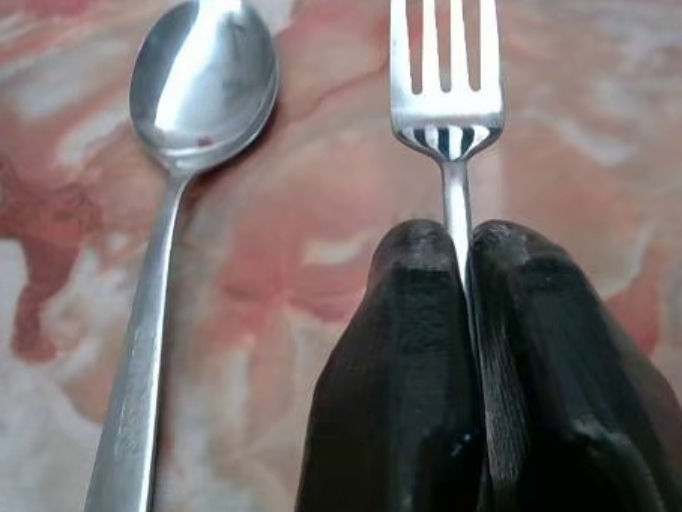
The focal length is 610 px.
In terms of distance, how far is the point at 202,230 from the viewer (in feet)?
0.51

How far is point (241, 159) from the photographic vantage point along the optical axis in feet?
0.55

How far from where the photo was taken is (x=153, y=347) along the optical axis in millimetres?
147

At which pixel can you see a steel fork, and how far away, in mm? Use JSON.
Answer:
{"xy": [448, 111], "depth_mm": 111}

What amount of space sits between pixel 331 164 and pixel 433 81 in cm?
5.1

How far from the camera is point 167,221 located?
0.15m

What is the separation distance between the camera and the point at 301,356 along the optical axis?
0.440ft

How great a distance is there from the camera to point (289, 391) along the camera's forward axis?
0.13 metres

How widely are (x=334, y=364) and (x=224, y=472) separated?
0.255ft

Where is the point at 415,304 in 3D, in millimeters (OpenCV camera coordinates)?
(8, 6, 68)

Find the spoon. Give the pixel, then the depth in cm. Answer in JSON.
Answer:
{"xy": [170, 216], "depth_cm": 15.3}

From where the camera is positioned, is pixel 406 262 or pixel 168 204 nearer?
pixel 406 262

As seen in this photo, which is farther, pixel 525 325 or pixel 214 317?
pixel 214 317

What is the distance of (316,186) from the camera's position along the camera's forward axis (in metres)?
0.16

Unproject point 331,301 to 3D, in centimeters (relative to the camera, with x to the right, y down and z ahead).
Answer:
(-0.2, 1.1, 14.1)

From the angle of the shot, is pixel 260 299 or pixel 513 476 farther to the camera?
pixel 260 299

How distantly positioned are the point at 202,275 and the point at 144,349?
0.88 inches

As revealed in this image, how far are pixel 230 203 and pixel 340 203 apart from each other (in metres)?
0.03

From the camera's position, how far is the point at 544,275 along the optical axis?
7.0cm
